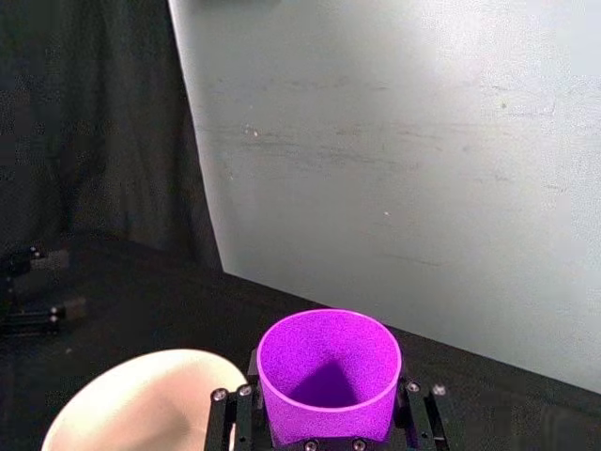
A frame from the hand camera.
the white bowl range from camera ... 307 millimeters.
